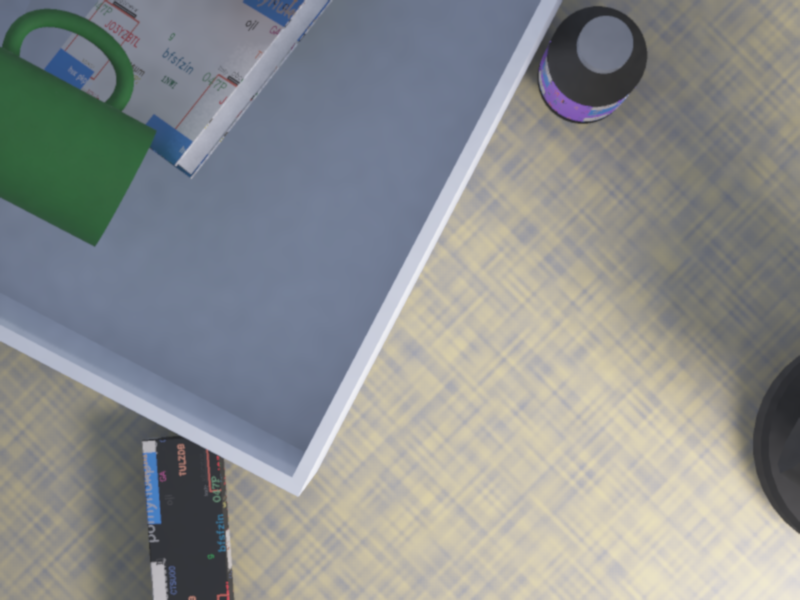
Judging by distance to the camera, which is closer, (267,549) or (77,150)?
(77,150)

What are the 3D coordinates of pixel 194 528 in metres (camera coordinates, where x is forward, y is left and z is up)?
(1.166, 0.123, -0.137)

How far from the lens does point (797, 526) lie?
1.169 m

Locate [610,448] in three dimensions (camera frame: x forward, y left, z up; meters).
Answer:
(1.202, -0.130, -0.092)

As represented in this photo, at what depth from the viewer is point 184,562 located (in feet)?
3.825

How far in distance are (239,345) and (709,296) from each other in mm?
293

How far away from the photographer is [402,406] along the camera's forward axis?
1203mm

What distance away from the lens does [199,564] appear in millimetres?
1166

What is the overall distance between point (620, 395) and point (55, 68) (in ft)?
1.298

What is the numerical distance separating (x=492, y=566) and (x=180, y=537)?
19.3 cm

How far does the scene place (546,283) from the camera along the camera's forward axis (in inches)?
47.45

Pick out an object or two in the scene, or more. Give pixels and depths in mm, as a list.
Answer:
- mug (66, 133): 1002 mm

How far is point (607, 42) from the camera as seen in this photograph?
1070 mm

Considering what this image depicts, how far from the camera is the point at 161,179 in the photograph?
3.951 feet

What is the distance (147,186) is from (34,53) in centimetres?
10.9

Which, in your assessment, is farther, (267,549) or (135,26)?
(267,549)

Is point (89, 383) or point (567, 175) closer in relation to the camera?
point (89, 383)

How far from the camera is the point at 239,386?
47.26 inches
